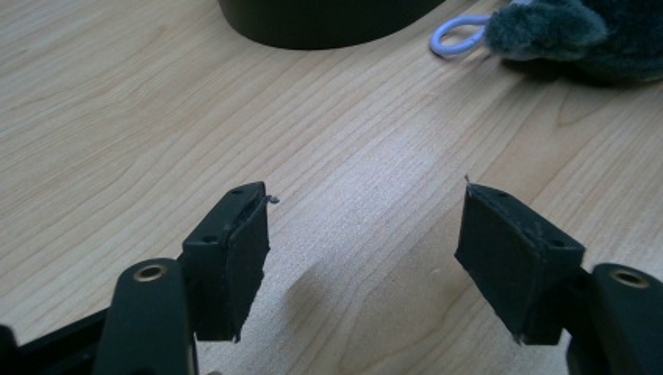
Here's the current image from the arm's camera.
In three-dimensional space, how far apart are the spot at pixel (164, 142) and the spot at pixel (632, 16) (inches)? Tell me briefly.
approx 7.7 inches
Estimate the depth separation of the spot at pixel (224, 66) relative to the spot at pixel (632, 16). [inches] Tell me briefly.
That's about 2.7 inches.
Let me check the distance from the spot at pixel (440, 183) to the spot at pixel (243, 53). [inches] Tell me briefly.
About 5.3 inches, straight-line.
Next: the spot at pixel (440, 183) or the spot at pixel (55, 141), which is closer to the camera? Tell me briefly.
The spot at pixel (440, 183), by the look of it.
